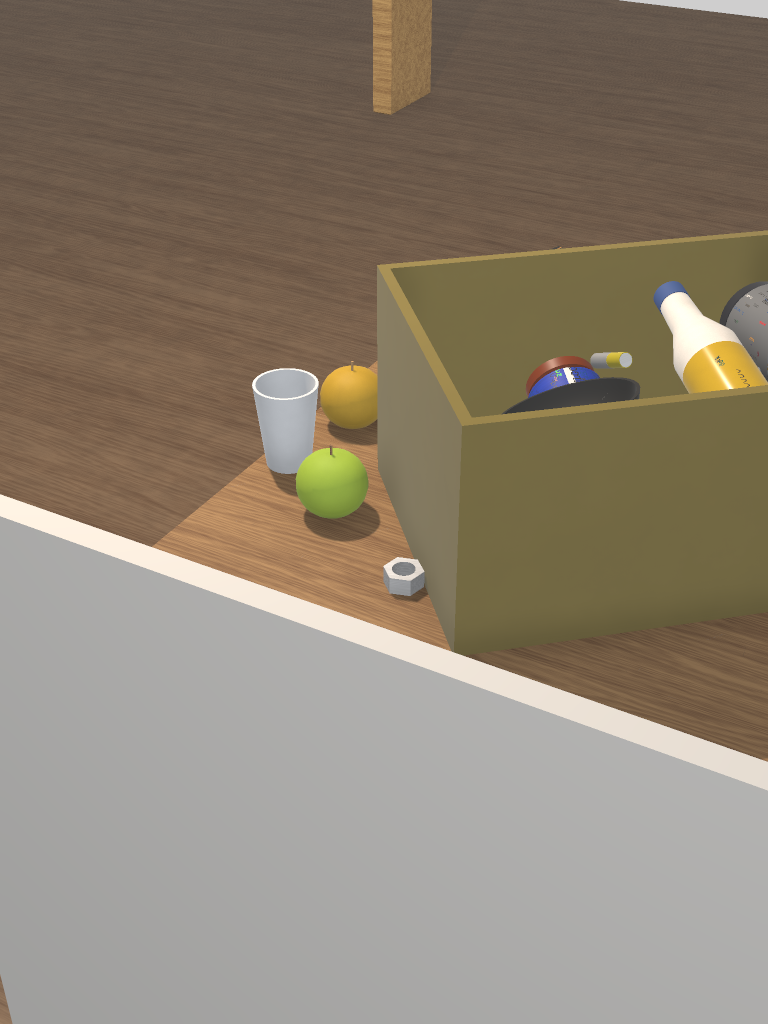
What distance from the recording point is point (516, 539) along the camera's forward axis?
1.05m

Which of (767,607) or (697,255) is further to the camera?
(697,255)

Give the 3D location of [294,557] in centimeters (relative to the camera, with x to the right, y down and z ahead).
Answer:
(-8.2, 4.2, 122.2)

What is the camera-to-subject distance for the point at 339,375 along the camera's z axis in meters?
1.39

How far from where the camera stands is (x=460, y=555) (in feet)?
3.44

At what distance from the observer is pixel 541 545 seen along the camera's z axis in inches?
41.75

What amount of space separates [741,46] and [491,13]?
1.02 m

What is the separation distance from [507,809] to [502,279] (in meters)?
0.61

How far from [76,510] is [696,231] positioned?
1882 millimetres

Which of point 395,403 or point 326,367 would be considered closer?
point 395,403

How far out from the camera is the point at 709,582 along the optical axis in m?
1.12

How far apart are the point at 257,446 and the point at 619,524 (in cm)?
157.8

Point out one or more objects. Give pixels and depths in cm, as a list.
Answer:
- battery (611, 360): 120.4 cm

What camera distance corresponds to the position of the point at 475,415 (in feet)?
4.35

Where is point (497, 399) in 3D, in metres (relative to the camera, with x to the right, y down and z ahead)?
(0.112, -0.111, 1.322)

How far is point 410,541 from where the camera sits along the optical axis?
1.23 metres

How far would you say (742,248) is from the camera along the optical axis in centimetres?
128.8
